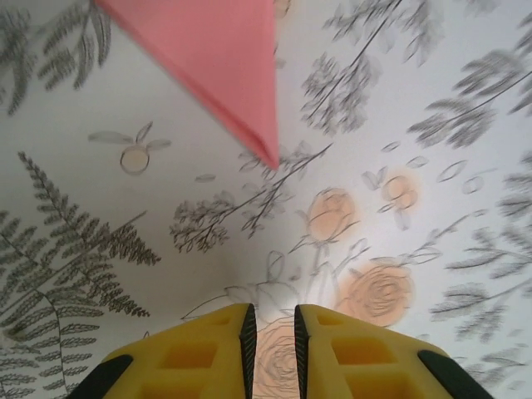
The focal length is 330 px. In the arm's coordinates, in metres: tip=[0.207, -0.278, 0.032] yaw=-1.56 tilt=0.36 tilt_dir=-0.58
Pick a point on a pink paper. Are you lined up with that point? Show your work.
Pink paper: pixel (214, 45)
Where the gripper would land: (263, 289)
Gap right in the picture ≈ -0.013 m
Gap up in the picture ≈ 0.079 m
Picture right, in the arm's axes = (cos(yaw), sin(yaw)) = (cos(-1.56), sin(-1.56)) = (0.011, -1.000)
Picture up, in the arm's axes = (-sin(yaw), cos(yaw)) = (1.000, 0.011)
Move = gap right × picture right + gap up × picture up = -0.013 × (0.011, -1.000) + 0.079 × (1.000, 0.011) = (0.079, 0.014) m
Goal = tip + move = (0.207, -0.278) + (0.079, 0.014) = (0.286, -0.264) m
Length of the move = √(0.079² + 0.014²) = 0.080 m
Lined up (within 0.02 m)? 0.080 ≥ 0.02, so no
